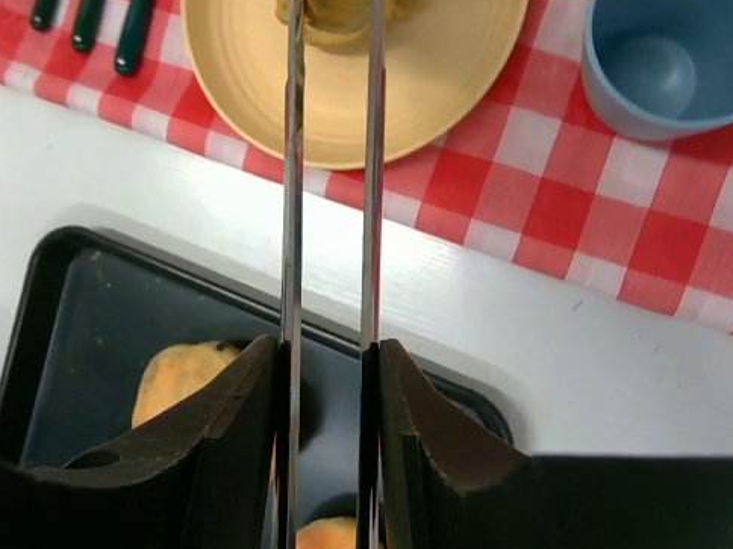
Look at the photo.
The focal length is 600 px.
When point <138, 220> and point <458, 32> are compared by camera distance, the farther is point <138, 220>.
When point <255, 351> and point <439, 328> are compared by distance to the camera, the closer is point <255, 351>.
Point <138, 220> and point <255, 351> sit about 30.3 cm from each other.
Depth-wise, of point <720, 11> and point <18, 198>, the nearer is point <720, 11>.
The camera sees point <196, 192> at a depth of 38.7 cm.
The real-world distance between point <196, 192> and point <458, 32> is approximately 19.0 cm.
